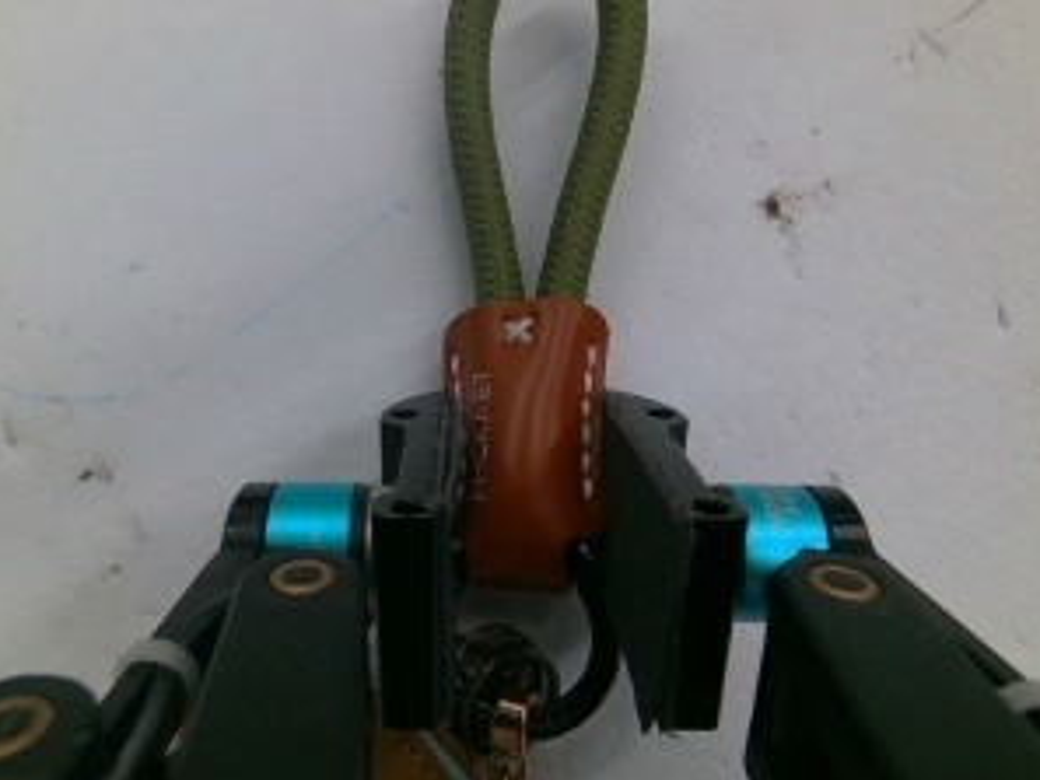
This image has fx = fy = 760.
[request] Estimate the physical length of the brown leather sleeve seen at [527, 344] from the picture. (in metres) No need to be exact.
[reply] At its longest, the brown leather sleeve seen at [527, 344] measures roughly 0.03 metres.
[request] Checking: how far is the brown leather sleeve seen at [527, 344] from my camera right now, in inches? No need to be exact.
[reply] Looking through the camera, the brown leather sleeve seen at [527, 344] is about 4 inches away.
